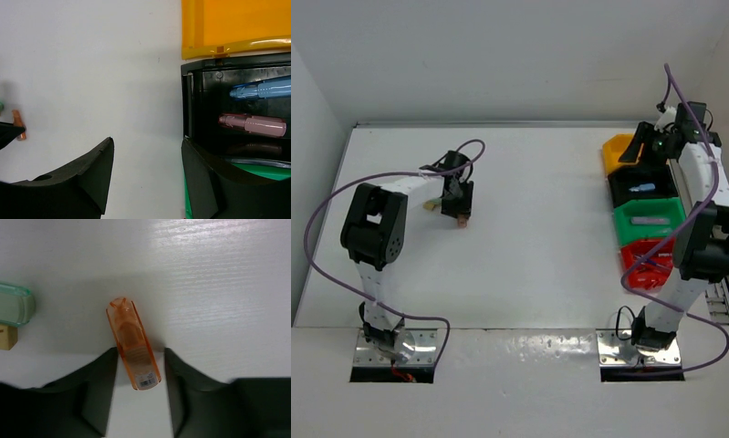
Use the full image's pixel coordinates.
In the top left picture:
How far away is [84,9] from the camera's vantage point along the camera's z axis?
363mm

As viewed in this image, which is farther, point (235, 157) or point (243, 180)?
point (235, 157)

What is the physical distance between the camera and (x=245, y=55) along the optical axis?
0.197 m

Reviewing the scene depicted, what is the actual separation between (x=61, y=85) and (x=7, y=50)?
0.650 feet

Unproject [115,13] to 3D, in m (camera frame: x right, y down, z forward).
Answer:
(-0.053, -0.169, 0.335)

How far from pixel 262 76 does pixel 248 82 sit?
0.061 feet

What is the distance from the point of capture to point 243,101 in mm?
265

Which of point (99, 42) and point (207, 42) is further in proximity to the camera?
point (99, 42)

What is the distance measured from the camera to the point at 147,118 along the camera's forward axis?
341 millimetres

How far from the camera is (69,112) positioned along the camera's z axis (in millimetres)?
425

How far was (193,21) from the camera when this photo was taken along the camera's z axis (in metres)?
0.239

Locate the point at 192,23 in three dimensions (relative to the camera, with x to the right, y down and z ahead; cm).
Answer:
(6.0, -11.0, 24.0)

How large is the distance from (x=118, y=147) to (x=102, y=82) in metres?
0.132

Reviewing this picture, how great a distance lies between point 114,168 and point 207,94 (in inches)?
9.53

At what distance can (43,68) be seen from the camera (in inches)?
17.28

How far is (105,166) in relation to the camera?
115 millimetres

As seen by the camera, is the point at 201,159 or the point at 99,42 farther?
the point at 99,42

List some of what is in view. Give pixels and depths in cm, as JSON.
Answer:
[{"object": "pink marker", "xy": [253, 124], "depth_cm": 25.1}, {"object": "blue marker", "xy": [266, 88], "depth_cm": 23.8}, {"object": "black bin", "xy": [191, 92], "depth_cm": 25.5}]
